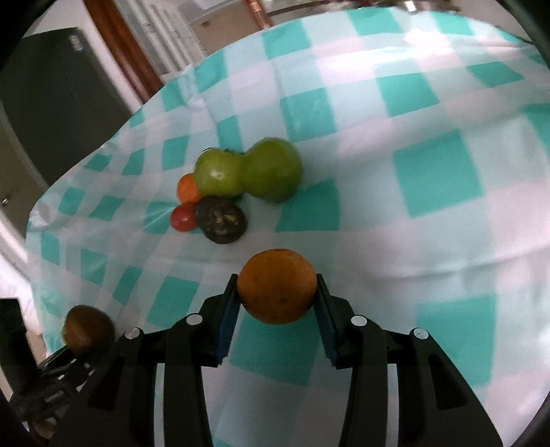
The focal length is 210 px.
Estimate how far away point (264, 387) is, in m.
0.10
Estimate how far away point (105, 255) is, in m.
0.26
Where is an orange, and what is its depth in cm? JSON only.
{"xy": [277, 285], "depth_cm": 9.2}
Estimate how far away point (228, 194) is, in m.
0.21
